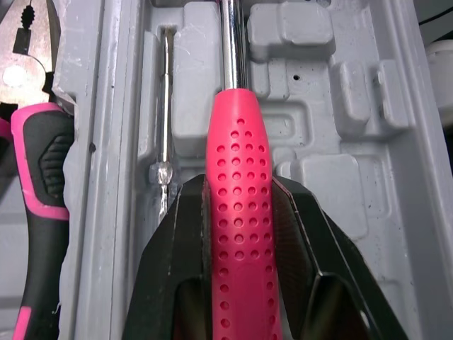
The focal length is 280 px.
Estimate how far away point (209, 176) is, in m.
0.093
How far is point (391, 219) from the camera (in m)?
0.108
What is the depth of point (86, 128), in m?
0.095
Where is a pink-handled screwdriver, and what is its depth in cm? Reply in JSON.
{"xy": [245, 311], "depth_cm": 8.3}
